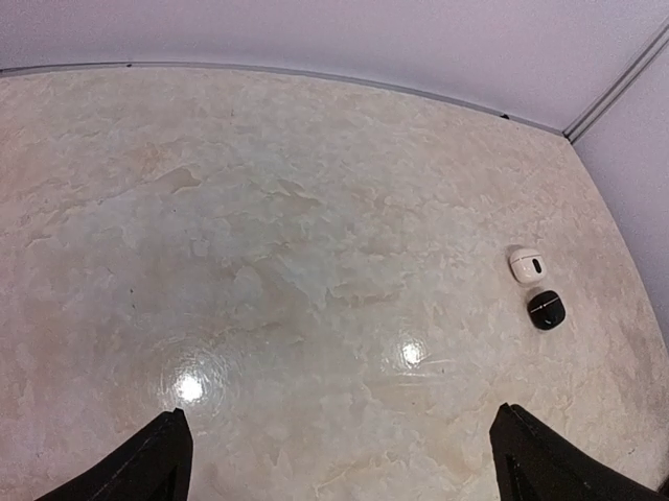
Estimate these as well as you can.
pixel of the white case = 528,264
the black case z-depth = 14.8in
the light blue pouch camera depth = light blue pouch not visible
